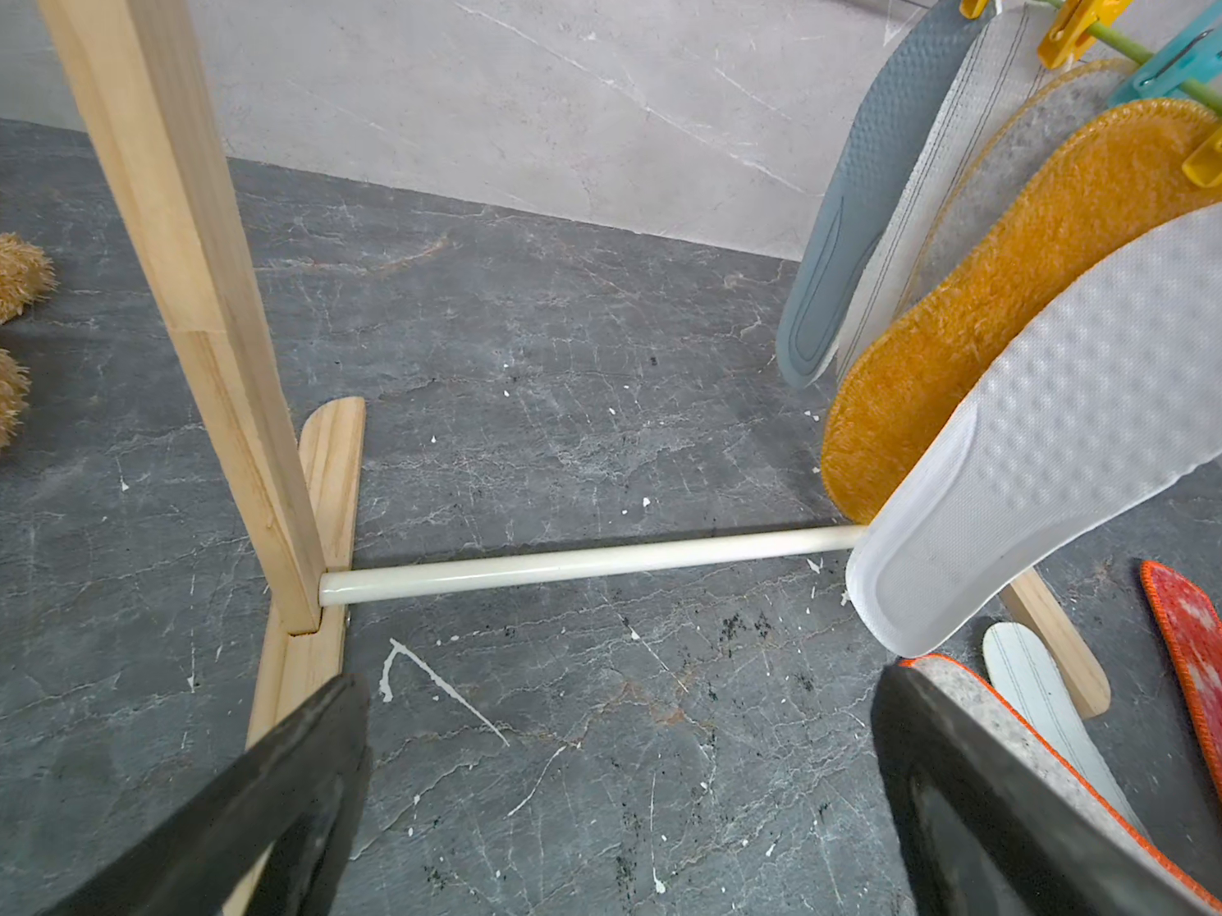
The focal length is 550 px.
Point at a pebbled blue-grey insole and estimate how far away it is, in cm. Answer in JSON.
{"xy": [902, 103], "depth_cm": 29.1}
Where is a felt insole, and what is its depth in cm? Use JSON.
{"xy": [1192, 329], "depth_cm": 18.9}
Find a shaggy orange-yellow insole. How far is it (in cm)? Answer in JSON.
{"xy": [1110, 185], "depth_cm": 21.0}
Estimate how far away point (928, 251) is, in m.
0.280
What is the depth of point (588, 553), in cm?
28.2
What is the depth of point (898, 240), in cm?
30.3
